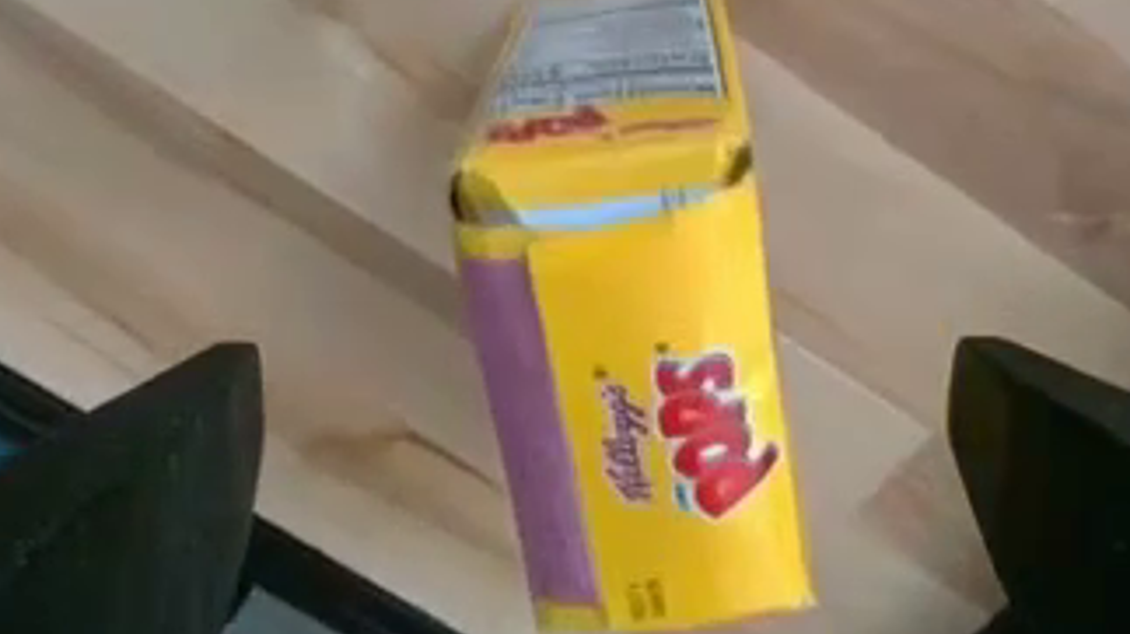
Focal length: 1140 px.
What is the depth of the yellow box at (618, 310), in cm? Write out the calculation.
Actual size ≈ 3.9 cm
Edges: (469, 331), (767, 290)
Size in the image = sqrt((767 - 469)^2 + (331 - 290)^2) = 301 px
Distance from the camera = focal length * actual size / size in the image = 1140 * 3.9 / 301 = 14.8 cm
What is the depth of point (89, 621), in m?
0.07
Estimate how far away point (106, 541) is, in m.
0.07
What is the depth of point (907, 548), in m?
0.30
